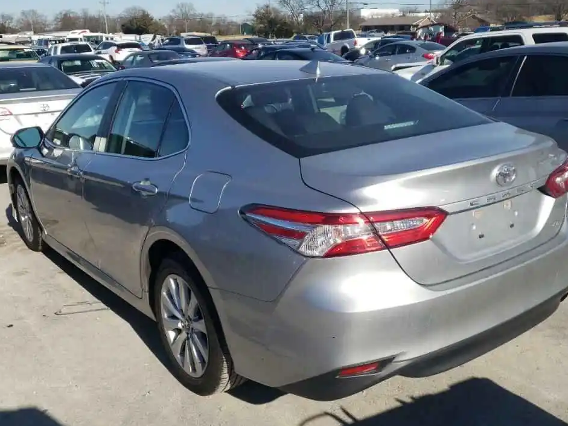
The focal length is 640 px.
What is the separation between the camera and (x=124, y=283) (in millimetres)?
3850

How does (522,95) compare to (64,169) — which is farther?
(522,95)

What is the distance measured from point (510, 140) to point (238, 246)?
1.37 m

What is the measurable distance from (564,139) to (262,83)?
327cm

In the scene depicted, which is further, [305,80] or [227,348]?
[305,80]

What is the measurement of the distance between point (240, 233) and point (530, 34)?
11.5m

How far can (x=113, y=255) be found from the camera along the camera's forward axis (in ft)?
12.7

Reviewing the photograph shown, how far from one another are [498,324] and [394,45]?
20464 millimetres

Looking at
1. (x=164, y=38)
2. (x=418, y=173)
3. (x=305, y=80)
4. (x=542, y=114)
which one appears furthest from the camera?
(x=164, y=38)

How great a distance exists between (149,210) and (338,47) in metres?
31.8

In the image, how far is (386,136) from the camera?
117 inches

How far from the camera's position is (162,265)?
131 inches

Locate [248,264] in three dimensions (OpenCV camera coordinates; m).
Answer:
(-0.14, 0.21, 2.63)

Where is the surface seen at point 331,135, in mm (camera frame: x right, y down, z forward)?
(218, -357, 2949)

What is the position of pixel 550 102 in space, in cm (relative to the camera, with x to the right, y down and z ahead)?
(240, -100, 568)

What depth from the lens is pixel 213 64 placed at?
3871 mm

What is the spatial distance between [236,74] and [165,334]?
4.85 ft

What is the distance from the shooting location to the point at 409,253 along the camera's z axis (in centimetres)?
245

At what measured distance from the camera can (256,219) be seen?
2.60 meters

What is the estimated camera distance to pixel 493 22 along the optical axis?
78.0 meters

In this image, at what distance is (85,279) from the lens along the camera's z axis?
5235 mm

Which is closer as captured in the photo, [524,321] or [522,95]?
[524,321]

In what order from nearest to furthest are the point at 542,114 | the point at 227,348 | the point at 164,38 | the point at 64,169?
the point at 227,348 < the point at 64,169 < the point at 542,114 < the point at 164,38
